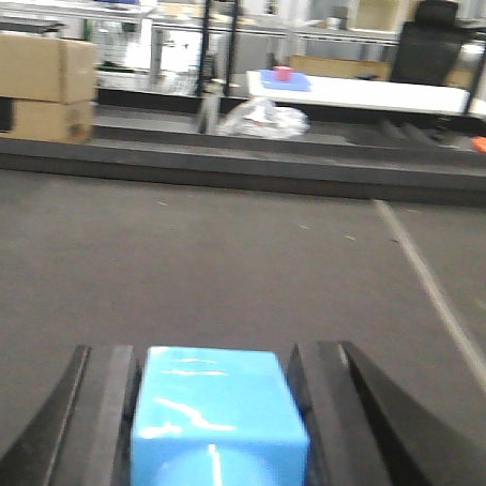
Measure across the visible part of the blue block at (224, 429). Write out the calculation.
Real span ~ 2.8 cm
Endpoints: (131, 429), (306, 429)
Apparent span = 306 - 131 = 175 px
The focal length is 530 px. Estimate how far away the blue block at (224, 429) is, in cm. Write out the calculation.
Distance from the camera = focal length * real span / apparent span = 530 * 2.8 / 175 = 8.5 cm
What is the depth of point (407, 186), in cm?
124.8
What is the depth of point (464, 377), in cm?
72.3
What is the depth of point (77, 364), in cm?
10.2
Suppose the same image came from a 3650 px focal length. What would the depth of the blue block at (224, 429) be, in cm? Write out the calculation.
Distance from the camera = focal length * real span / apparent span = 3650 * 2.8 / 175 = 58.4 cm
